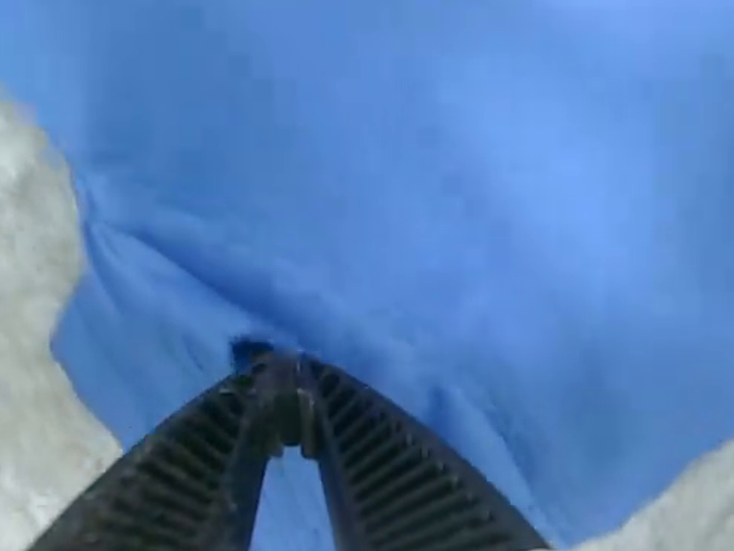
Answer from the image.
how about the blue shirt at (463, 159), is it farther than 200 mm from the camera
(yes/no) No.
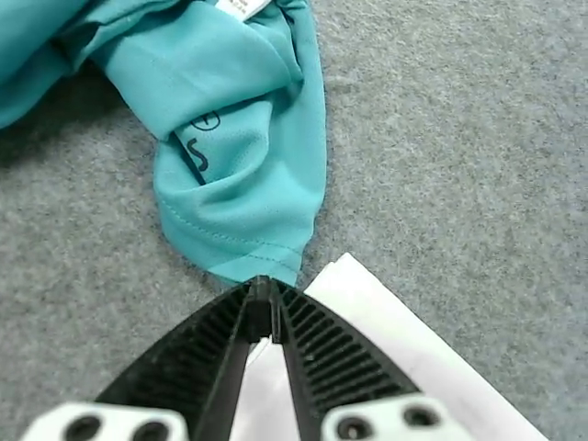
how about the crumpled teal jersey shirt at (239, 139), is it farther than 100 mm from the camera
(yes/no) Yes.
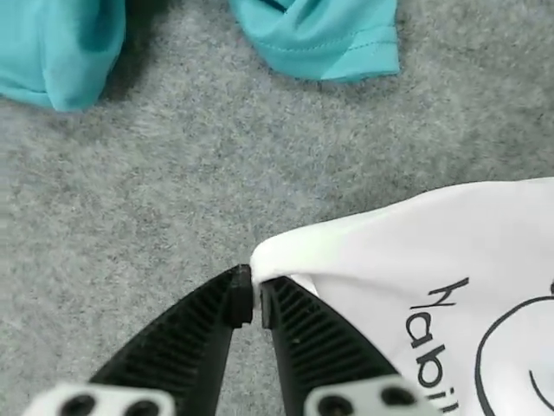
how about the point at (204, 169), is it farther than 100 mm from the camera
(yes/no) Yes.
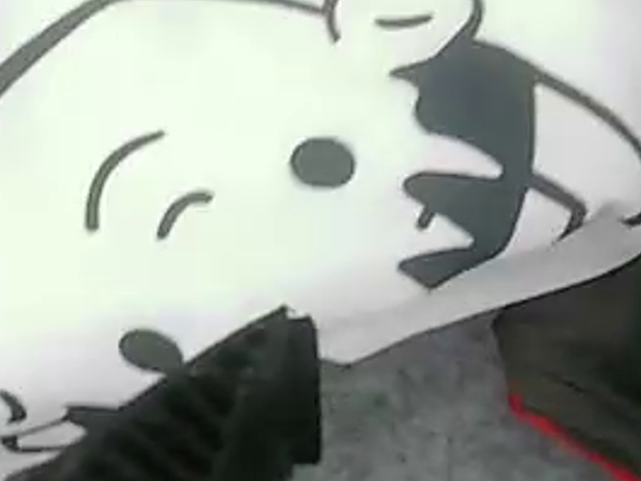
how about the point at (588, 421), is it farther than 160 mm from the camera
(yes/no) Yes.
